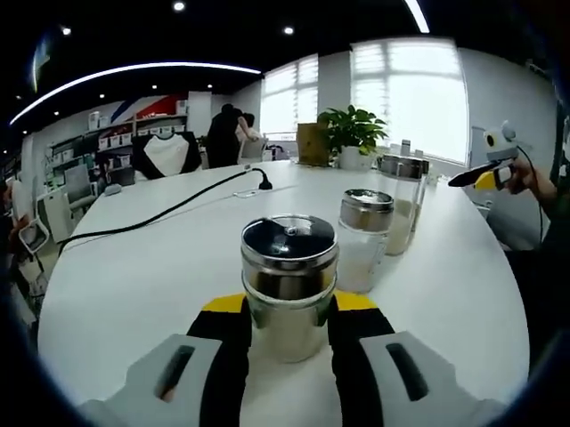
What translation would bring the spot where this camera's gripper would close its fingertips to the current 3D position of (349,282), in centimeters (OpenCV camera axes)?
(5.3, 1.1, 2.4)

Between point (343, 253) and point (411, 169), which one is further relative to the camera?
point (411, 169)

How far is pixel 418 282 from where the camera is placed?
0.156 m

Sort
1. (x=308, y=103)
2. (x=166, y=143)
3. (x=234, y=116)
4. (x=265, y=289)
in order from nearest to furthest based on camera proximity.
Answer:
(x=265, y=289) → (x=166, y=143) → (x=234, y=116) → (x=308, y=103)

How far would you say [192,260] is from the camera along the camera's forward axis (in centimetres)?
19.2

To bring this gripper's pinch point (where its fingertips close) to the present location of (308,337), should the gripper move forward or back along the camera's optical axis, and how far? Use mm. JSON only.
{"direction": "back", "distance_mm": 40}

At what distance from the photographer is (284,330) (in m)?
0.078

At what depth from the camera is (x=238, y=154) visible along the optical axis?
2.293 meters

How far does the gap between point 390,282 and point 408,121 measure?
2.508 m

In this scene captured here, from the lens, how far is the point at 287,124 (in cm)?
345.0

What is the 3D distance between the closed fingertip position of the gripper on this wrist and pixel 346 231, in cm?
5.8

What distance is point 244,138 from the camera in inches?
87.44

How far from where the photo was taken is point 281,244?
0.244 feet

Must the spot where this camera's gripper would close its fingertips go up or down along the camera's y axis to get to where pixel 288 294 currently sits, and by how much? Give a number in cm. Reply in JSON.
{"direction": "up", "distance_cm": 1.7}

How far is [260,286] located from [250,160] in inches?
96.36

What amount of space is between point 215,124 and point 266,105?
7.022 ft

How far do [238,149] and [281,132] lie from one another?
1644 mm

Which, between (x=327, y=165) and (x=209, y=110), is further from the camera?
(x=209, y=110)

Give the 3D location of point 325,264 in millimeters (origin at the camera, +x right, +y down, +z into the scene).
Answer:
(14, 21, 72)

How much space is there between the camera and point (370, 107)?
216.1cm

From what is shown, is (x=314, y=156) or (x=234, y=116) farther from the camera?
(x=234, y=116)

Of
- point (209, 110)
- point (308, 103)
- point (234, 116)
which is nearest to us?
point (234, 116)

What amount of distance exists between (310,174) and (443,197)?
535mm

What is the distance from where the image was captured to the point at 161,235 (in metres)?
0.239

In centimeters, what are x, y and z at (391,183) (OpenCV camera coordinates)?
(11.1, -3.1, 18.4)

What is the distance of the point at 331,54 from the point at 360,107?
112.7 centimetres

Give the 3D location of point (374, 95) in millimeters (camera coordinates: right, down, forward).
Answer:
(1163, -1624, 2062)
